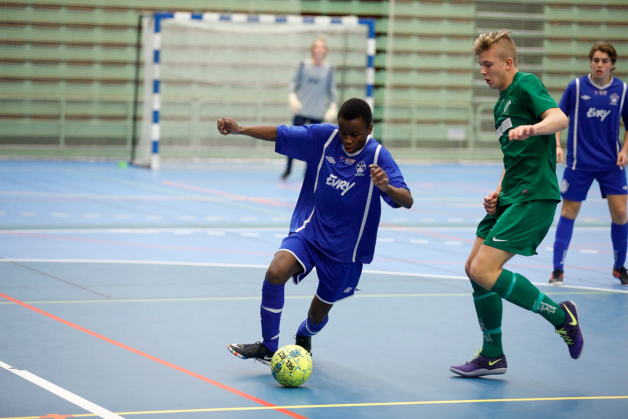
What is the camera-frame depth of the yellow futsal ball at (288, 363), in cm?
797.7
